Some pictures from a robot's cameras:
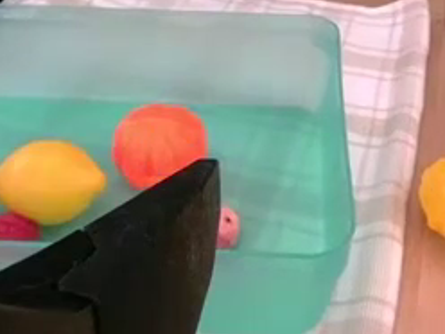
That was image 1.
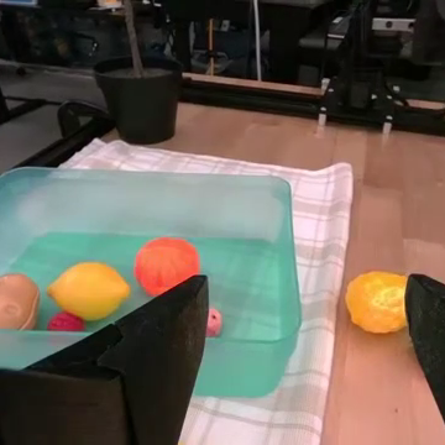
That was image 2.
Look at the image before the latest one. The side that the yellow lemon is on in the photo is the left.
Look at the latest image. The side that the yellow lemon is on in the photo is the left.
